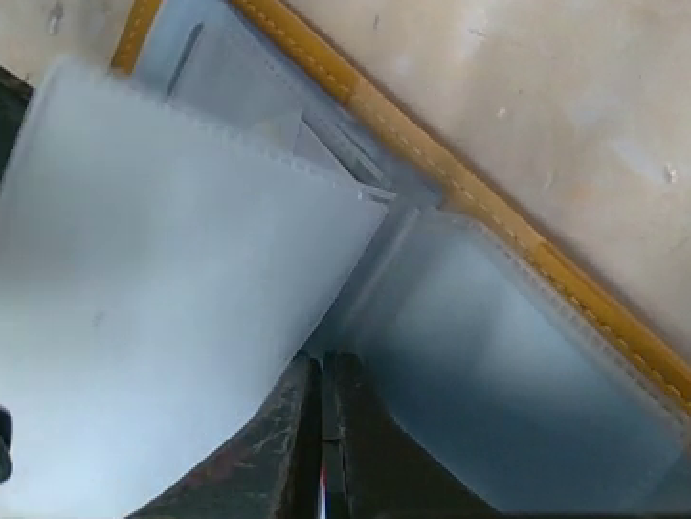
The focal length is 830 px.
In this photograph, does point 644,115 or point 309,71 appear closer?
point 644,115

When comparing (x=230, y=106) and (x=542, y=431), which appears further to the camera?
(x=230, y=106)

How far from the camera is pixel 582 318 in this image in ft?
0.400

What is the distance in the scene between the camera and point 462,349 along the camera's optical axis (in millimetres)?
134

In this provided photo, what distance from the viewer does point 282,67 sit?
0.493 feet

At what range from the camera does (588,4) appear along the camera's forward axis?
0.386 feet

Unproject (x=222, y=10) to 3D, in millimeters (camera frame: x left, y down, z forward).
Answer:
(24, -48, 160)

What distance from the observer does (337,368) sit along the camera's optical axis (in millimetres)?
135

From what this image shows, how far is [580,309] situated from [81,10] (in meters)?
0.138

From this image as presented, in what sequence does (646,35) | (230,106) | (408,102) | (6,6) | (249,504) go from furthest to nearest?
1. (6,6)
2. (230,106)
3. (408,102)
4. (646,35)
5. (249,504)

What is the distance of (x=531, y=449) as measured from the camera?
0.127 m

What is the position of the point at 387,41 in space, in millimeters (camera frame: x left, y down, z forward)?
(-7, -37, 140)

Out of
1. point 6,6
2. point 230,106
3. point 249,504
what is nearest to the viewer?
point 249,504

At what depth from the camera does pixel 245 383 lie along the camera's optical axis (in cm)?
15.5

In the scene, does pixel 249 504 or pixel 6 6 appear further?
pixel 6 6

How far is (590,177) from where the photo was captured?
0.396 ft

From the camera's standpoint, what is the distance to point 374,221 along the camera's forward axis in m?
0.140

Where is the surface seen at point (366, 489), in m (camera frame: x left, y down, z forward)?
(-0.002, 0.024, 0.086)

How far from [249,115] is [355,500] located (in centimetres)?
9.2

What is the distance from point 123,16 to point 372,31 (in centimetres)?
7.0

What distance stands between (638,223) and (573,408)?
29mm

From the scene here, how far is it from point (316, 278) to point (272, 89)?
0.120 ft
